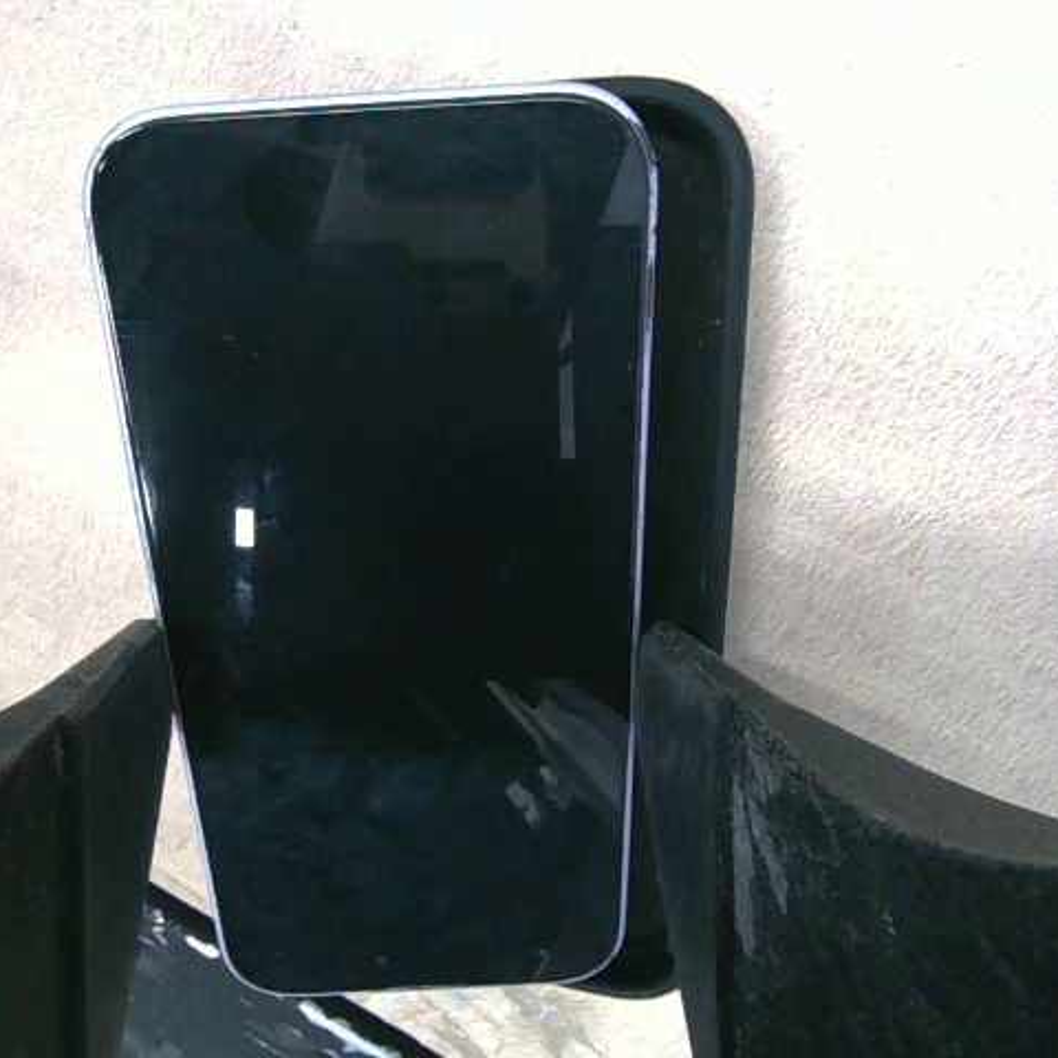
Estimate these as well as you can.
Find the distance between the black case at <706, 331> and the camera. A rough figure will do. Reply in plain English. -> Estimated at 130 mm.
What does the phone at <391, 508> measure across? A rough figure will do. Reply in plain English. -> 71 mm
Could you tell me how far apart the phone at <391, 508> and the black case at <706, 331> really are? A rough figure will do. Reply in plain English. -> roughly 49 mm
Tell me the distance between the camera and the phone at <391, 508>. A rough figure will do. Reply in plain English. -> The depth is 135 mm.
